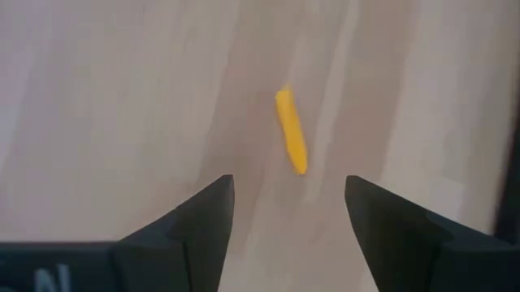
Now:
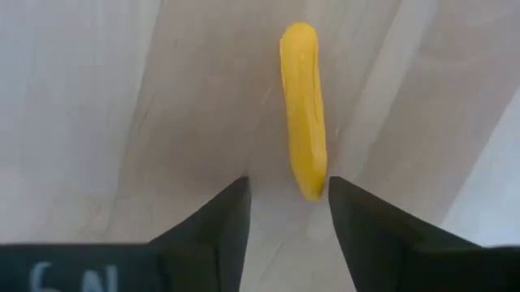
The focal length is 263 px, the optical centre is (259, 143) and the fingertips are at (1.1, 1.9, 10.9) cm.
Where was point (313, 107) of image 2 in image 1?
[295, 126]
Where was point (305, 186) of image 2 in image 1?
[297, 165]
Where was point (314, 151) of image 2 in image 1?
[300, 144]
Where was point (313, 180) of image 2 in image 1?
[300, 160]
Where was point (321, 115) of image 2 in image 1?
[300, 128]
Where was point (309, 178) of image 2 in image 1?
[298, 159]
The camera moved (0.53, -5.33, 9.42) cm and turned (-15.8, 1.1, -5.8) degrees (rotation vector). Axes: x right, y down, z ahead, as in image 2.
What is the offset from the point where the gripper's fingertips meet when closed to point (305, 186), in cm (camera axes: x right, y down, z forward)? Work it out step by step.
Match in image 1: (297, 165)
Lens distortion: small
Corrected for the turn = (297, 165) rotated by (15.8, -1.1, 5.8) degrees = (294, 96)
Parallax in y = 96 - 186 = -90 px
Pixels from centre = 96 - 143 = -47 px
Depth = (focal length * move down - pixels from centre * move ahead) / parallax = (263 * (-5.33) - (-47) * 9.42) / (-90) = (-1401.79 - (-442.74)) / (-90) = -959.05 / (-90) = 10.7 cm
Right of the camera = (x - centre x) * depth / focal length = (305 - 259) * 10.7 / 263 = 1.9 cm
Down from the camera = (y - centre y) * depth / focal length = (186 - 143) * 10.7 / 263 = 1.7 cm
Offset = (right, down, depth) - fingertips = (1.9, 1.7, 10.7) - (1.1, 1.9, 10.9) = (0.8, -0.2, -0.2) cm
Would closing now pinch that exact spot? yes
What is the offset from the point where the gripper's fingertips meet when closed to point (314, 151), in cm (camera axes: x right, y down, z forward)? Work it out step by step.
Match in image 1: (300, 144)
Lens distortion: small
Corrected for the turn = (300, 144) rotated by (15.8, -1.1, 5.8) degrees = (300, 74)
Parallax in y = 74 - 151 = -77 px
Pixels from centre = 74 - 143 = -69 px
Depth = (focal length * move down - pixels from centre * move ahead) / parallax = (263 * (-5.33) - (-69) * 9.42) / (-77) = (-1401.79 - (-649.98)) / (-77) = -751.81 / (-77) = 9.8 cm
Right of the camera = (x - centre x) * depth / focal length = (314 - 259) * 9.8 / 263 = 2.0 cm
Down from the camera = (y - centre y) * depth / focal length = (151 - 143) * 9.8 / 263 = 0.3 cm
Offset = (right, down, depth) - fingertips = (2.0, 0.3, 9.8) - (1.1, 1.9, 10.9) = (0.9, -1.6, -1.1) cm
Would closing now pinch that exact spot? no
